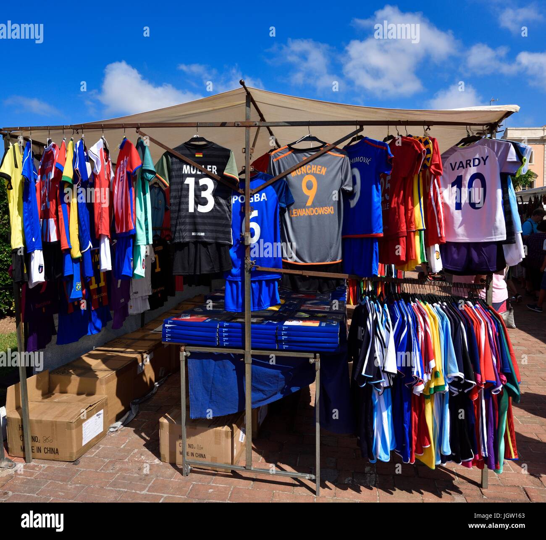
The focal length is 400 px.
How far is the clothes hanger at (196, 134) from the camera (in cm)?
374.0
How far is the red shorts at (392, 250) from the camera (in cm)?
348.6
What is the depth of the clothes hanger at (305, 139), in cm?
379.5
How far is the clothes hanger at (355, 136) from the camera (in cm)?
366.0
